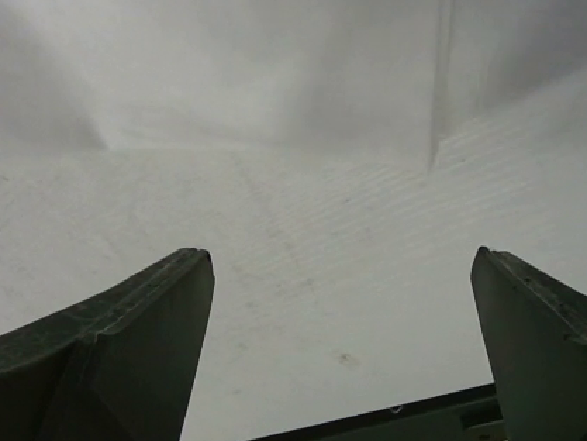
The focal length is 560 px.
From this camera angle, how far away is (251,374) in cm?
32.0

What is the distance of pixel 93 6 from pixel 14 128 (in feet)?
0.223

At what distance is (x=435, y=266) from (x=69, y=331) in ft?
0.530

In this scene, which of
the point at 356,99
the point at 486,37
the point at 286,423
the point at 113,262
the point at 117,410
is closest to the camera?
the point at 117,410

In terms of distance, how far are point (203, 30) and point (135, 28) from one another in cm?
2.1

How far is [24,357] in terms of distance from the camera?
0.080 metres

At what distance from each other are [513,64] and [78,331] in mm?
130

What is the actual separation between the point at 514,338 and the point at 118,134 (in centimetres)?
14.9

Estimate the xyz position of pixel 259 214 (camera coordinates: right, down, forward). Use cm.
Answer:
(-1.3, -0.2, 21.9)

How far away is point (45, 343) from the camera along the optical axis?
0.087 metres

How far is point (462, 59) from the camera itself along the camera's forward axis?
15.4 centimetres

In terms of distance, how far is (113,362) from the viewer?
9.2 centimetres

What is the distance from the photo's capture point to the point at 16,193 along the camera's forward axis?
236 millimetres

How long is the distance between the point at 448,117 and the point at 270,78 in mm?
57

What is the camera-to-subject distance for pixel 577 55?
0.146 metres

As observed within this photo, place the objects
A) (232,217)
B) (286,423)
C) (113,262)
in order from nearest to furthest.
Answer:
(232,217), (113,262), (286,423)

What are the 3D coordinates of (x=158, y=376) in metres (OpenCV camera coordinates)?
(-0.026, 0.031, 0.114)

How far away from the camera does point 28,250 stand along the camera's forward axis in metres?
0.265

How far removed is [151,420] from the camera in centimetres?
11.0

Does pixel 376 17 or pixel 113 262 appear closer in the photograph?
pixel 376 17

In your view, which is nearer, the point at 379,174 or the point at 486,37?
the point at 486,37

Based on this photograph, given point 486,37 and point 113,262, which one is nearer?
point 486,37

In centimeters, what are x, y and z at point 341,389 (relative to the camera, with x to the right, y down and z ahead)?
(2.7, 9.4, 31.6)
